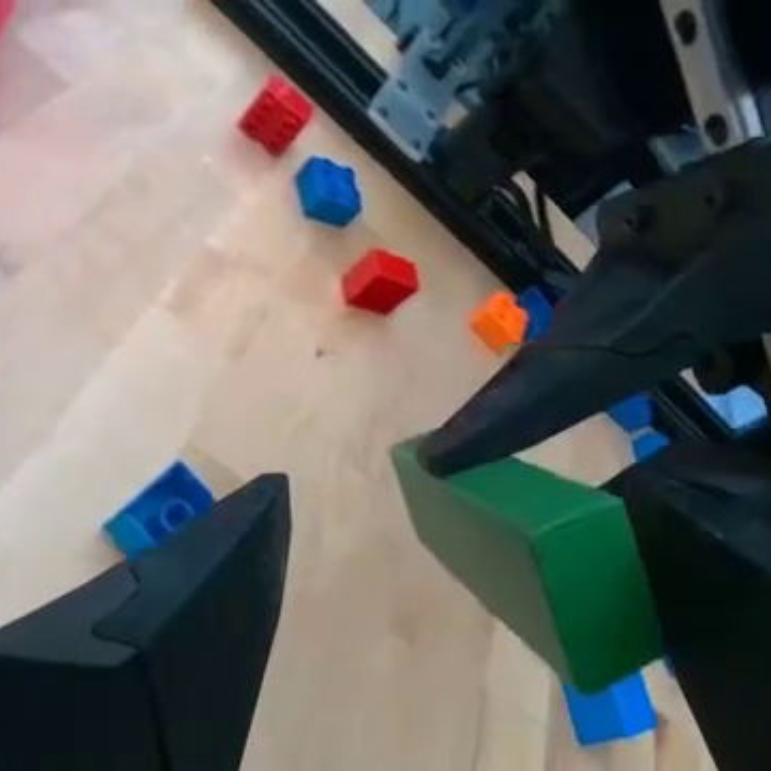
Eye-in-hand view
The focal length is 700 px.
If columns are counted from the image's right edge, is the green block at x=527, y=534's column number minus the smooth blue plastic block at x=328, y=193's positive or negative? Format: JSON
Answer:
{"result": "negative"}
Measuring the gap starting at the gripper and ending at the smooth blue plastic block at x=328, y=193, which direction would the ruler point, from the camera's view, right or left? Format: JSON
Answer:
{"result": "left"}
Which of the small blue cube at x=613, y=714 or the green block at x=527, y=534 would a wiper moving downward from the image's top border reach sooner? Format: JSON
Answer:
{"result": "the green block"}
